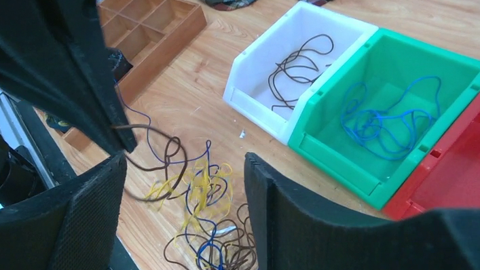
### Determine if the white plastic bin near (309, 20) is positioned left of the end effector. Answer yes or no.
No.

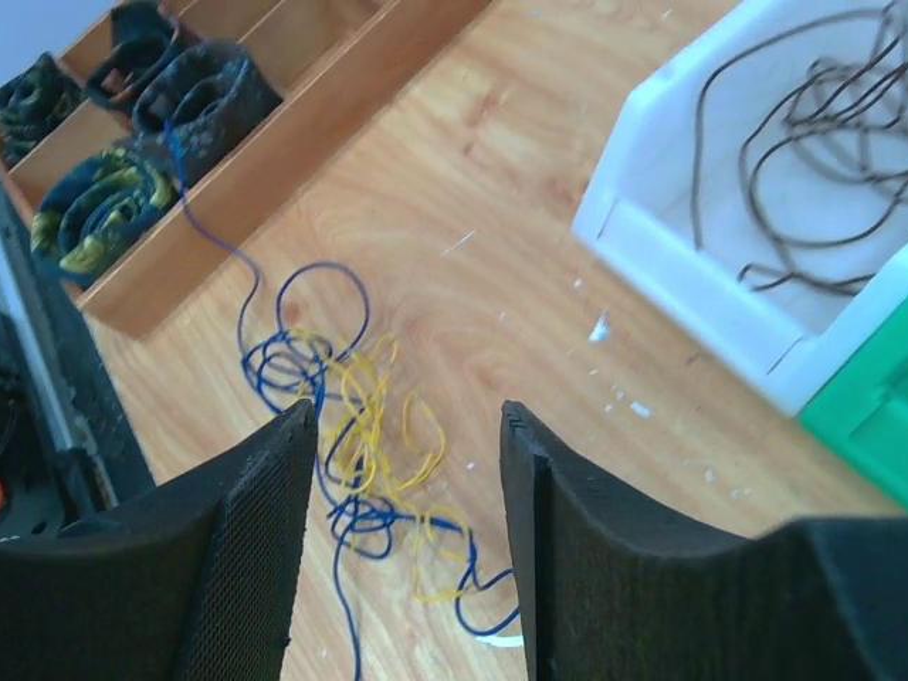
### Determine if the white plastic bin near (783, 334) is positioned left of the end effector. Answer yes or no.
No.

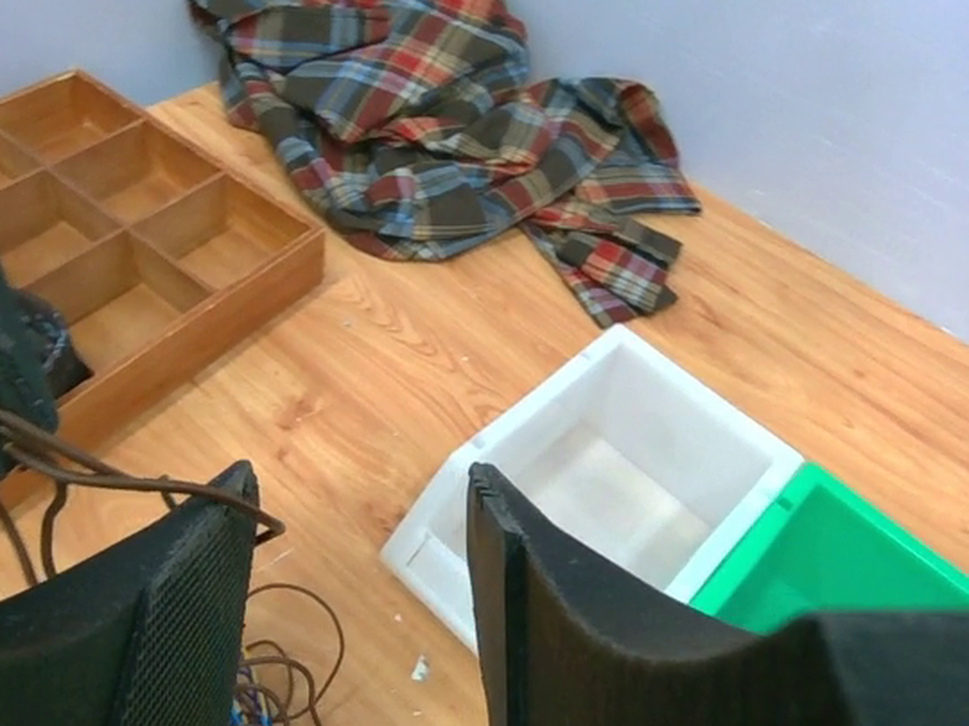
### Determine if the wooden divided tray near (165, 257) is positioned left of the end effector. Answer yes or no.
Yes.

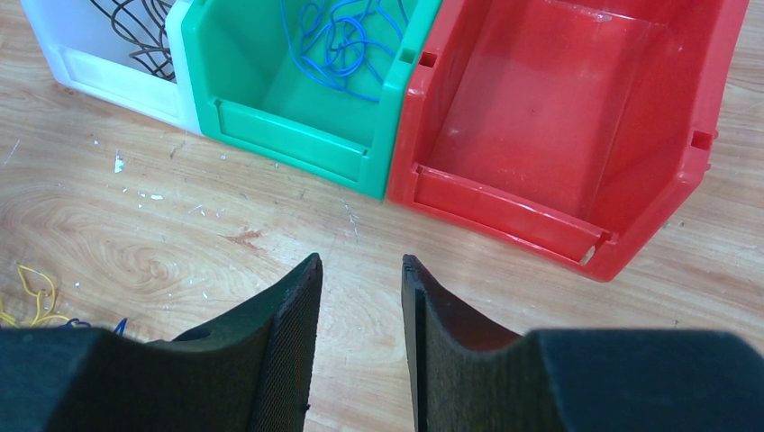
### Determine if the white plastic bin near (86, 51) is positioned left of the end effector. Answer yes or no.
Yes.

